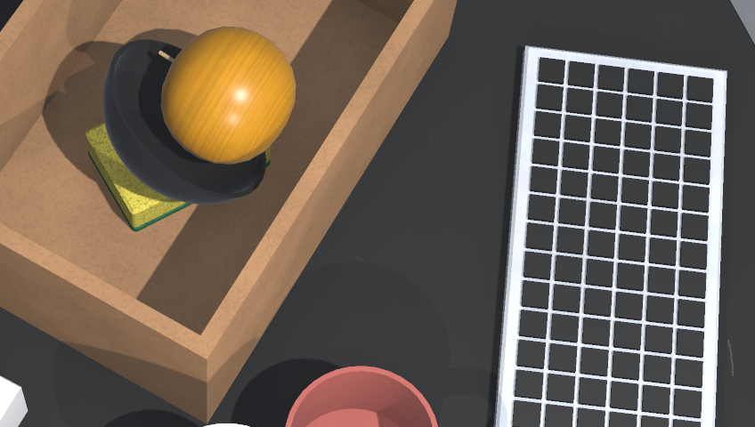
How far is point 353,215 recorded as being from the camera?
4.051 ft

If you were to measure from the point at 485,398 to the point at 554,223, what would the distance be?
0.386 feet

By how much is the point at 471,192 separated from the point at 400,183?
45 millimetres

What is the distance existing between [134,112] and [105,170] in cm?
4.1

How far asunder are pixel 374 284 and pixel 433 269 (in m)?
0.038

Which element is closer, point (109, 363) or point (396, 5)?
point (109, 363)

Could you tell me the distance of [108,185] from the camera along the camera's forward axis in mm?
1221

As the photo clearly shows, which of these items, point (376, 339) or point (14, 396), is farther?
point (376, 339)

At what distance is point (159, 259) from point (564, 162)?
0.256m

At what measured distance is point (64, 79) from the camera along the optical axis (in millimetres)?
1249

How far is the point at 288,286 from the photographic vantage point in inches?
47.21

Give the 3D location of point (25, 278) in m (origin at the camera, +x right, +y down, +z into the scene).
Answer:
(-0.196, 0.036, 1.116)

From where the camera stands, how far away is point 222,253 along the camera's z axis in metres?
1.215

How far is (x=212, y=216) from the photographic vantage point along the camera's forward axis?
48.19 inches

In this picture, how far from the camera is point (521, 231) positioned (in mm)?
1224

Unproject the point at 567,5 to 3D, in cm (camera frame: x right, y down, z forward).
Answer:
(12.4, -13.5, 130.3)

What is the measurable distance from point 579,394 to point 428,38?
0.233m

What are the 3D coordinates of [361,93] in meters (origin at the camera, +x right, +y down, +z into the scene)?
(-0.009, -0.068, 1.134)

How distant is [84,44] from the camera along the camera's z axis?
1.249m

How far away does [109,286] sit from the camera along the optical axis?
1078 mm
